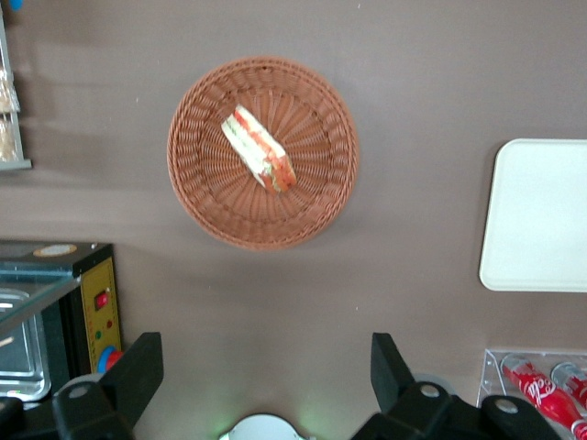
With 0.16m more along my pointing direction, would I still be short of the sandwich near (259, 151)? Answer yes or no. Yes.
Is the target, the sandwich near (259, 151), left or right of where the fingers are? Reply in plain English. Aligning the TCP with the sandwich near (259, 151) requires a shift to the left.
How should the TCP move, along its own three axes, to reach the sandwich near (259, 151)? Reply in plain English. Measured from the fingertips in the tool frame, the sandwich near (259, 151) lies 0.036m to the left, 0.097m up and 0.341m forward.
